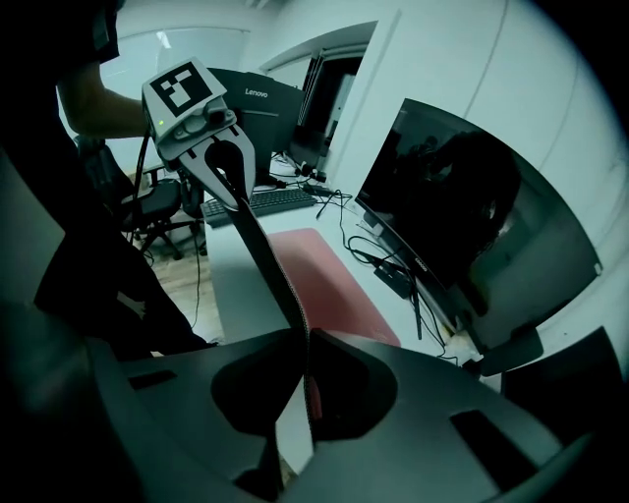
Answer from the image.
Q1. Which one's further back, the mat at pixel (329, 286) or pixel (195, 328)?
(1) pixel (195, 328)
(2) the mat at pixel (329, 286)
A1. (1) pixel (195, 328)

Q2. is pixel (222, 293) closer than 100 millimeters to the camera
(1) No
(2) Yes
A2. (1) No

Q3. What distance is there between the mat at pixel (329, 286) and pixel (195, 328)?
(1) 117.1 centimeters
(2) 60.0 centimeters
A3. (1) 117.1 centimeters

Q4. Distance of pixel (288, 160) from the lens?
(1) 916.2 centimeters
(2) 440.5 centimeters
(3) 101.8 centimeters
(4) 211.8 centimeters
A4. (3) 101.8 centimeters

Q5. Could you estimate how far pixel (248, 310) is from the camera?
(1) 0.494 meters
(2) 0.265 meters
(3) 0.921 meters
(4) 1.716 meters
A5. (2) 0.265 meters

